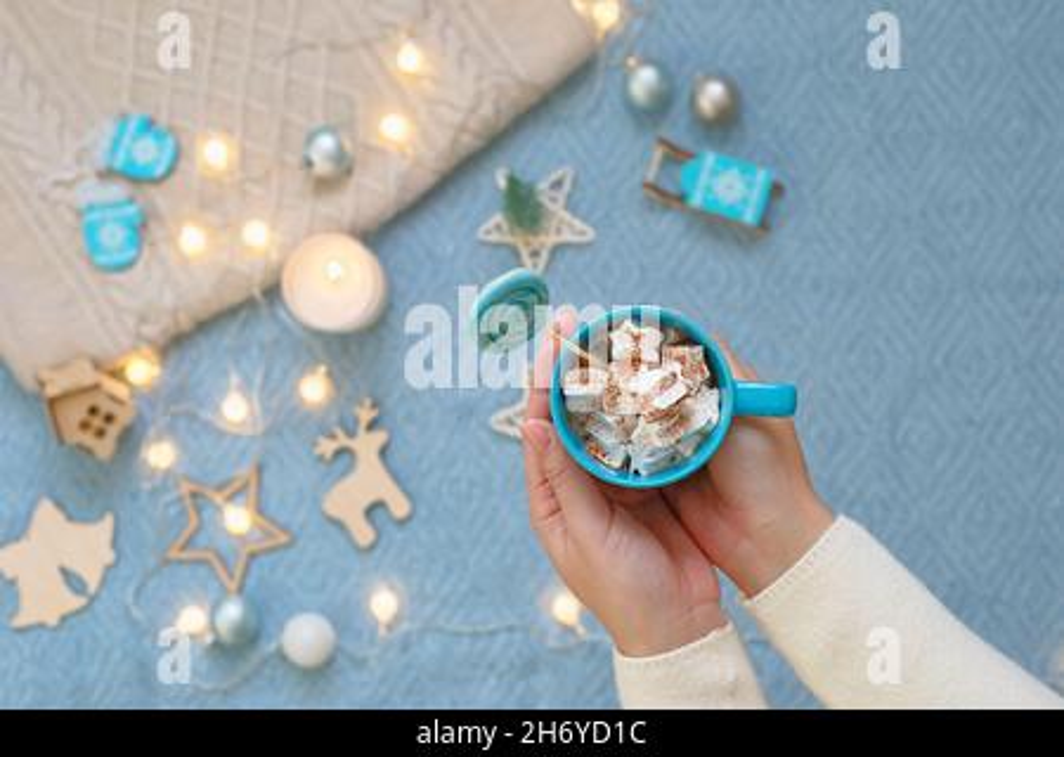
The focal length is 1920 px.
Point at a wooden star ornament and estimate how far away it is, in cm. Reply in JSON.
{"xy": [235, 526], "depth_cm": 127.4}
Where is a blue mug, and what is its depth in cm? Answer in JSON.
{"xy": [724, 382], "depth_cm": 95.1}
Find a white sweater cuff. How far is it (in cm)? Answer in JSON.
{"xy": [691, 677], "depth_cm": 99.3}
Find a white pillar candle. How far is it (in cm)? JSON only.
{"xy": [334, 285], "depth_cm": 124.7}
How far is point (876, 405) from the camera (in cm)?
126.1
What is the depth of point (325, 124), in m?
1.281
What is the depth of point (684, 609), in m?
1.014
